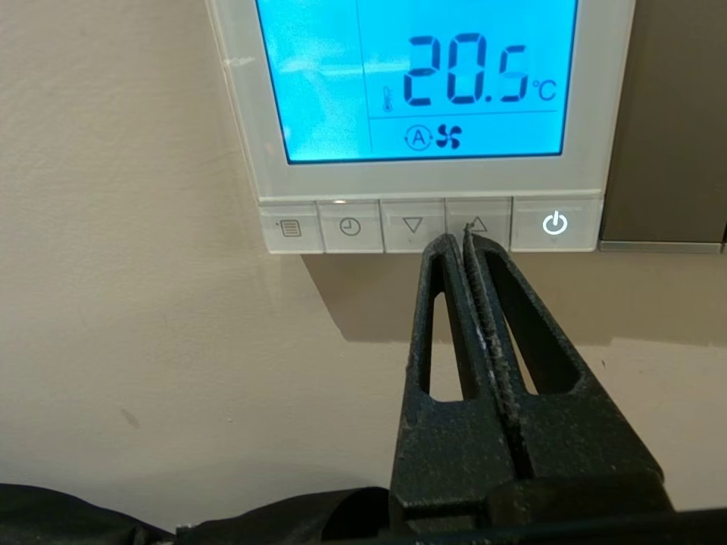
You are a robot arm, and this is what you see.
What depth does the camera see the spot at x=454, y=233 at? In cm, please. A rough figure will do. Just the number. 12
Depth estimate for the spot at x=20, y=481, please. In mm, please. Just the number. 250
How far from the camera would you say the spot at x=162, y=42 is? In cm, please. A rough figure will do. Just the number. 13
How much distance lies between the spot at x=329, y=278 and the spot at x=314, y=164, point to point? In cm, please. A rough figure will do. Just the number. 5
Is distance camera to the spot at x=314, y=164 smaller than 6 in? Yes
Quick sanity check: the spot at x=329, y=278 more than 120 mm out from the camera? Yes
